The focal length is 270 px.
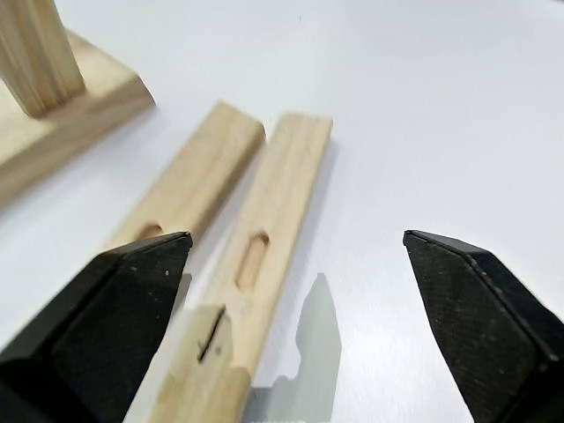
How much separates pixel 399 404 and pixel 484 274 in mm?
94

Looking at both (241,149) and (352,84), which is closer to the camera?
(241,149)

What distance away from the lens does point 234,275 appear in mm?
127

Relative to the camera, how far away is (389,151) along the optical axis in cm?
19.1

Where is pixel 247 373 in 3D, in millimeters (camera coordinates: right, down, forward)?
(-18, 60, 108)

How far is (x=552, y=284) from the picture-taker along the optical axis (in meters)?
0.156

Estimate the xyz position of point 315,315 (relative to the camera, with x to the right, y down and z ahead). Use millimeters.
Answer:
(12, 48, 141)

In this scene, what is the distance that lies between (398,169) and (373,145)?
0.083 ft

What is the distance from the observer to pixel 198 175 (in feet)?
0.512

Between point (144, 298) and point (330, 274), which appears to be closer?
point (144, 298)

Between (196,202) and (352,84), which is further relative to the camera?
(352,84)

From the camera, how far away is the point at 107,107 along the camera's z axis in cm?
17.7

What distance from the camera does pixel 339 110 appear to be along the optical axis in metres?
0.206

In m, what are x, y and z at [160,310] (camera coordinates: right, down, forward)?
(-0.039, 0.025, 0.079)

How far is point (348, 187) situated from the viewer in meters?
0.177

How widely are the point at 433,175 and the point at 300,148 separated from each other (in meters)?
0.095

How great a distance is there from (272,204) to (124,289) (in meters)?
0.091

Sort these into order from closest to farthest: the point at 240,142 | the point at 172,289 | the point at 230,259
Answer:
the point at 172,289, the point at 230,259, the point at 240,142

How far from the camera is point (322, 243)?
0.159m

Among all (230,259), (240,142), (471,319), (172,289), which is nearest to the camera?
(471,319)

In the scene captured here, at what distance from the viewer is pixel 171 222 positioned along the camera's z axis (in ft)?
0.469

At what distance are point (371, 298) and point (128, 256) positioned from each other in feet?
0.390

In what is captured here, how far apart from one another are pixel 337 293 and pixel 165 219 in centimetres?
10.1
